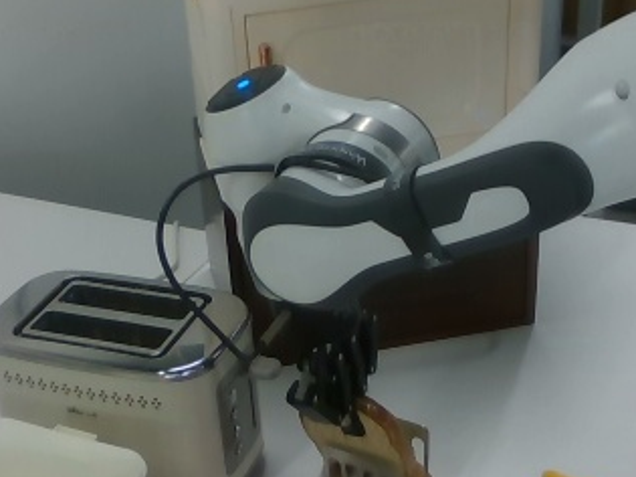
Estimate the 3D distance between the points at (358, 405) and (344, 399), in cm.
4.6
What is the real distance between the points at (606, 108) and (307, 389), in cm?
40.6
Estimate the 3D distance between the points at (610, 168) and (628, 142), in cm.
1.9
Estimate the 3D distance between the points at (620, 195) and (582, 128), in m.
0.052
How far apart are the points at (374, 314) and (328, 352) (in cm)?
7.8
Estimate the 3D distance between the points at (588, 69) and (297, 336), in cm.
37.6
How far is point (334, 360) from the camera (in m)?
1.059
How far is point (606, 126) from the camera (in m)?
0.724
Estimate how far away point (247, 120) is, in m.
0.908
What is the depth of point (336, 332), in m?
1.027
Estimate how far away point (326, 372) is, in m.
1.057
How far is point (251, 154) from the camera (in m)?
0.921
